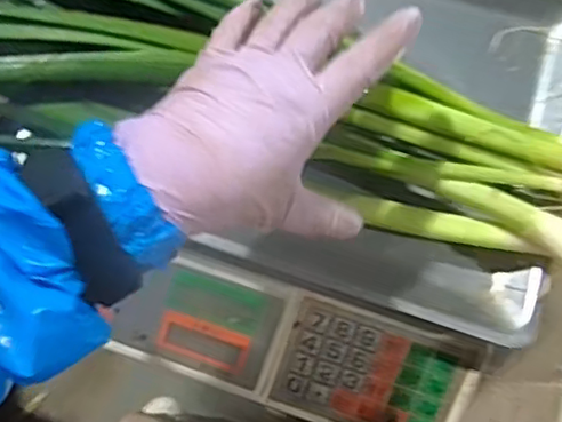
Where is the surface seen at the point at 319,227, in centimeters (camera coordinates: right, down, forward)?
(1.7, 0.7, 35.8)

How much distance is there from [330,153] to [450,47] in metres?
0.147

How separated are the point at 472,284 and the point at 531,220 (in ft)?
0.206

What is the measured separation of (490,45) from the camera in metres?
0.511

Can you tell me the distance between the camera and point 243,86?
322 mm

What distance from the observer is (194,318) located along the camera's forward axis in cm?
48.3

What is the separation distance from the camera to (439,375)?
0.492 m

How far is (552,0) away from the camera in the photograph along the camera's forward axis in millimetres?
508

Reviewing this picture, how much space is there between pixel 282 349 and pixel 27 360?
240 millimetres

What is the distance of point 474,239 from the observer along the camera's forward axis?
1.474 feet

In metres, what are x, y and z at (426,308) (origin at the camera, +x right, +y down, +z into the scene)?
(0.087, 0.059, 0.462)

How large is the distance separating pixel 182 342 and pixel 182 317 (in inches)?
0.79

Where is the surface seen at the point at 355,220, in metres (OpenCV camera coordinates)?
(0.036, 0.004, 0.375)

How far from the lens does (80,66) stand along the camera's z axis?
1.433ft

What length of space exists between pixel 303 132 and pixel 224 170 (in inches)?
1.82

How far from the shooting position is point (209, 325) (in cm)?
48.3

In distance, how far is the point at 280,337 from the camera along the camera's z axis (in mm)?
483
